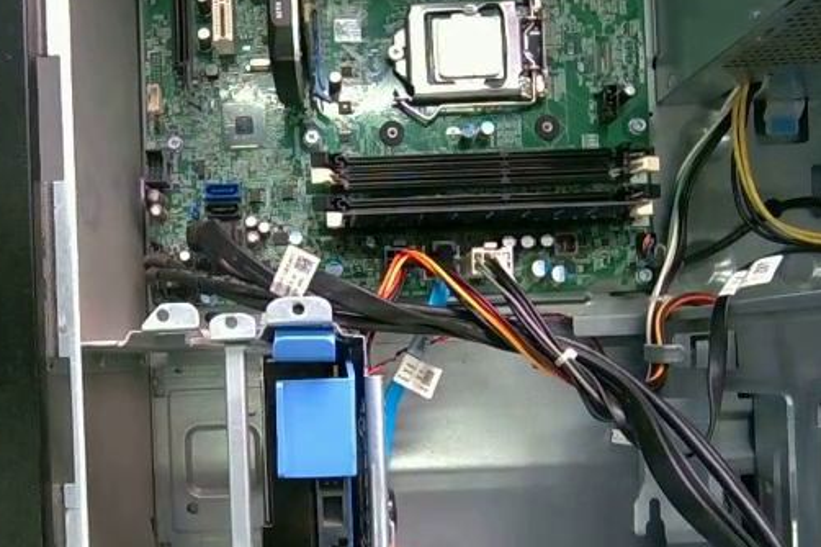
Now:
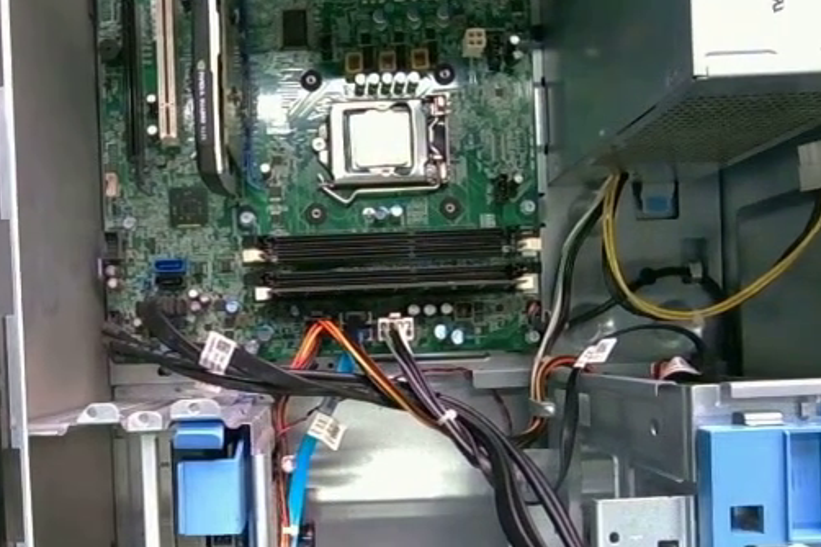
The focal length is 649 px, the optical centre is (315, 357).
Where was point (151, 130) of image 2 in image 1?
[202, 34]
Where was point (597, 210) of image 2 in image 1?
[721, 127]
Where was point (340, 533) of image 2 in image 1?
[417, 507]
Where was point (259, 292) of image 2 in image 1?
[331, 217]
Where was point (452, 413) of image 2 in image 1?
[571, 352]
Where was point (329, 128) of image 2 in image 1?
[408, 34]
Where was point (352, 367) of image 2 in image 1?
[446, 302]
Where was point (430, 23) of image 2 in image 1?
out of view
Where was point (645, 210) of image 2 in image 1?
[769, 132]
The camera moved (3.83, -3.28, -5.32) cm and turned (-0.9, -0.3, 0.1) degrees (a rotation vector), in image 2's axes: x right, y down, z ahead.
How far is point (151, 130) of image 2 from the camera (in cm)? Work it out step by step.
In image 1: (202, 34)
Lens distortion: small
Without the rotation = (202, 34) rotated by (0.9, 0.3, -0.1) degrees = (204, 22)
Disparity in y = 22 − 130 = -108 px
Pixels from centre = 22 − 357 = -335 px
Depth = (focal length × move down − pixels from centre × move ahead) ÷ disparity = (649 × (-3.28) − (-335) × (-5.32)) ÷ (-108) = (-2128.72 − 1782.2) ÷ (-108) = -3910.92 ÷ (-108) = 36.2 cm
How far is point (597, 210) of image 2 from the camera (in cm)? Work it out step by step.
In image 1: (721, 127)
Lens distortion: small
Without the rotation = (721, 127) rotated by (0.9, 0.3, -0.1) degrees = (728, 114)
Disparity in x = 728 − 597 = 131 px
Pixels from centre = 728 − 315 = 413 px
Depth = (focal length × move right − pixels from centre × move ahead) ÷ disparity = (649 × 3.83 − 413 × (-5.32)) ÷ 131 = (2485.67 − (-2197.16)) ÷ 131 = 4682.83 ÷ 131 = 35.7 cm
